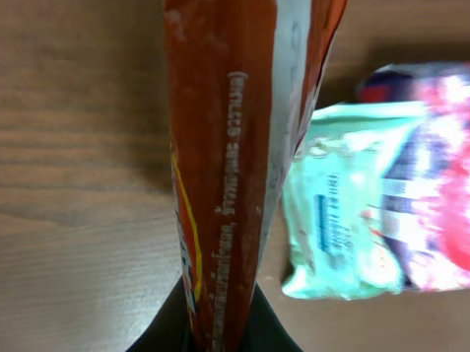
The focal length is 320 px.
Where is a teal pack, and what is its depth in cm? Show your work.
Location: (347, 268)
Endpoints: (335, 297), (360, 105)
Apparent size = √((360 - 335)² + (297 - 105)²) = 194 px
Real size ≈ 11.6 cm
Depth = focal length × real size / apparent size = 320 × 11.6 / 194 = 19.1 cm
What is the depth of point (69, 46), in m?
0.189
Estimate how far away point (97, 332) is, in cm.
20.4
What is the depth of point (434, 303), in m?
0.245
